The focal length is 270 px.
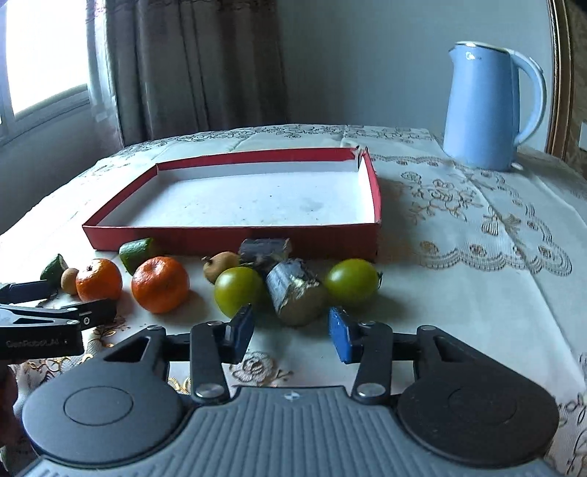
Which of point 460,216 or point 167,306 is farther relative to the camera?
point 460,216

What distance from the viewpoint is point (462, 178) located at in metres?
0.340

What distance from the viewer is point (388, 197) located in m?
0.304

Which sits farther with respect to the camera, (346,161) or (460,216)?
(346,161)

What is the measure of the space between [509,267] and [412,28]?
1.088 meters

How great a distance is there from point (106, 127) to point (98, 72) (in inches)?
8.37

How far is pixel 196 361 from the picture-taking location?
69 millimetres

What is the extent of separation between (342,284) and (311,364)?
2.05 inches

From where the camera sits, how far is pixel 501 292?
169mm

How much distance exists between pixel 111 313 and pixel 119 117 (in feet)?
2.742

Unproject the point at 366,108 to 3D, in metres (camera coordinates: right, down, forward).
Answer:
(0.331, -0.597, 1.067)

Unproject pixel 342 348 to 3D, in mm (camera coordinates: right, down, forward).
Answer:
(19, 38, 94)

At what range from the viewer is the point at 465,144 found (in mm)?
388

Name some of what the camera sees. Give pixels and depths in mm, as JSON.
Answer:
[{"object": "red tray", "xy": [235, 232], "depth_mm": 211}, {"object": "green fruit", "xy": [239, 292], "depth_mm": 163}]

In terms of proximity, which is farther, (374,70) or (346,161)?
(374,70)

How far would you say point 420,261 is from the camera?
0.212 m

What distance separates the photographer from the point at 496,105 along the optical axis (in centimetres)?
31.7

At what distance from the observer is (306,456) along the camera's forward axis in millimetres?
38
